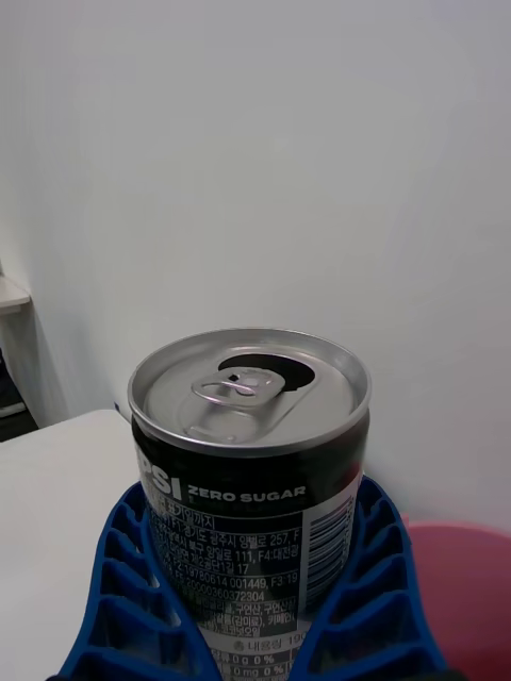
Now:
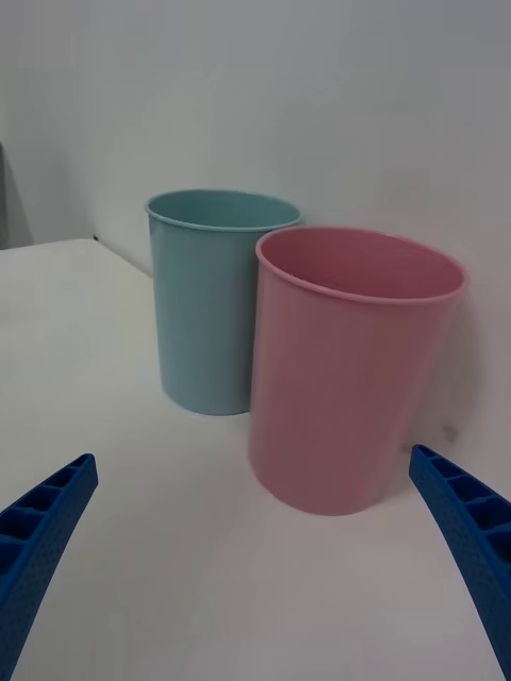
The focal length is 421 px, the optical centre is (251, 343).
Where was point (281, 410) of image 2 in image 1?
out of view
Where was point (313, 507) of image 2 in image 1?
out of view
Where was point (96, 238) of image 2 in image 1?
[117, 407]
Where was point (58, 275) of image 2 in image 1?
[69, 473]
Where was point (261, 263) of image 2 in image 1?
out of view
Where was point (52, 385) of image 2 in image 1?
out of view
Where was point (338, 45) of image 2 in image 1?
[385, 254]
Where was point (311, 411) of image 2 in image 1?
out of view
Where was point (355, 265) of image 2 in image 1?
[460, 573]
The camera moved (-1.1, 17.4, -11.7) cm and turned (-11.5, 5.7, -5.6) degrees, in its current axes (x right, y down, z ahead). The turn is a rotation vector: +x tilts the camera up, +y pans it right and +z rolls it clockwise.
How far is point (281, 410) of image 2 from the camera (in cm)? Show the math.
In image 1: out of view, so can't triangulate
Depth ≈ 34.9 cm
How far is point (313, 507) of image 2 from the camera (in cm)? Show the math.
In image 1: out of view, so can't triangulate
Depth ≈ 37.9 cm
